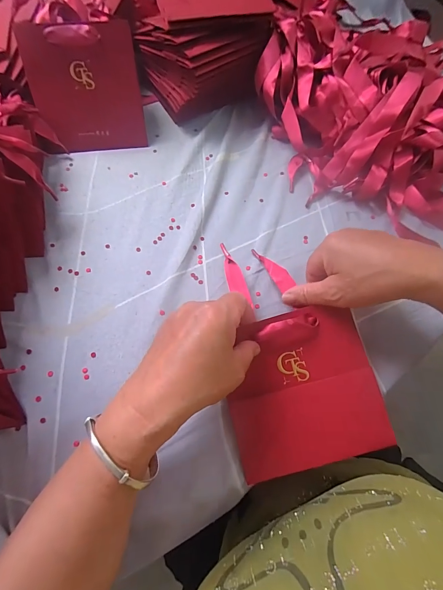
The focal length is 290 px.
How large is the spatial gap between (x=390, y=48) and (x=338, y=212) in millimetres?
258

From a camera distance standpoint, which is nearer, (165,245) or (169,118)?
(165,245)

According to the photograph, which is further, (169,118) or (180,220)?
(169,118)

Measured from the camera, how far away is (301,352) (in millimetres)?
278

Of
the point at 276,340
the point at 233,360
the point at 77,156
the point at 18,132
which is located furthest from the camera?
the point at 77,156

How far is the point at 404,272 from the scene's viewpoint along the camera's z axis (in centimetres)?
22.1

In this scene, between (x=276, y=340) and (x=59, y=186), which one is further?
(x=59, y=186)

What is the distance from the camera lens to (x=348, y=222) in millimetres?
370

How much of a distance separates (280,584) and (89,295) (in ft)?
1.02

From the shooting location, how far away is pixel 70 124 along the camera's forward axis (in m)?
0.41

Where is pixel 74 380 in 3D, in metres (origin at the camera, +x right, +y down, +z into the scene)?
(-0.147, 0.086, 0.290)

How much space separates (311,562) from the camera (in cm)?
21.6

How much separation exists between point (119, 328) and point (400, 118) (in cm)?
41.2

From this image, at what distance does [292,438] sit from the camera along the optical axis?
26.1 cm

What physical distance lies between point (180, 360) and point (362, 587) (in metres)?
0.19

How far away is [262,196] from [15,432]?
1.240 ft

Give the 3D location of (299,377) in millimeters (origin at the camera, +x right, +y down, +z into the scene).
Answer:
(75, 79, 276)

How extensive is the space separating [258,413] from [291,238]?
0.21 meters

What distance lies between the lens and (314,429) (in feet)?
0.85

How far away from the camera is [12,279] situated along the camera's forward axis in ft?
1.02

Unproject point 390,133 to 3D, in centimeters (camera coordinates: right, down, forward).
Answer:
(20.6, -19.7, 35.3)

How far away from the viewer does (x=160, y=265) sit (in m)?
0.34

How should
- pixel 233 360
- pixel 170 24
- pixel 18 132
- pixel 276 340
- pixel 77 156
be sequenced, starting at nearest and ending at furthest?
pixel 233 360
pixel 276 340
pixel 18 132
pixel 170 24
pixel 77 156
